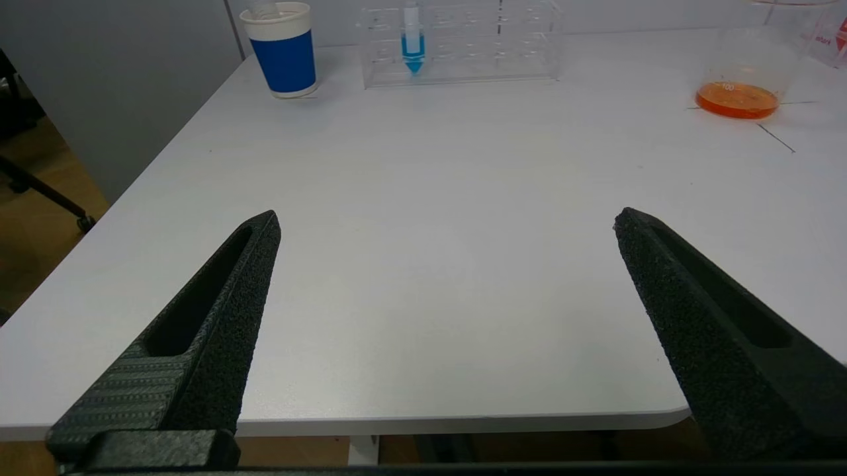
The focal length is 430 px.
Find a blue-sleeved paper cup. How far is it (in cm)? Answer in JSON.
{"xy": [280, 35], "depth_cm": 46.4}
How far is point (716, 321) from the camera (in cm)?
7.9
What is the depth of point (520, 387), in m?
0.225
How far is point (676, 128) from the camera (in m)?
0.416
